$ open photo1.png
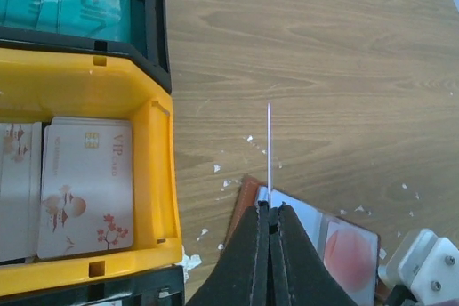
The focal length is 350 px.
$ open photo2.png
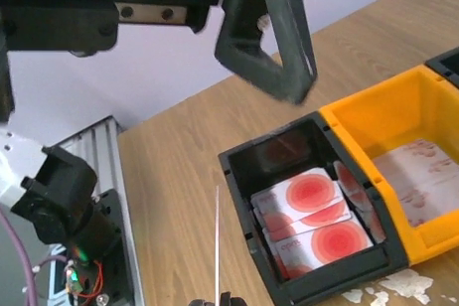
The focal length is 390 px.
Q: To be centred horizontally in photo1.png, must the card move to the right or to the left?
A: right
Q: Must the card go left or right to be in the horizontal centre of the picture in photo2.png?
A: left
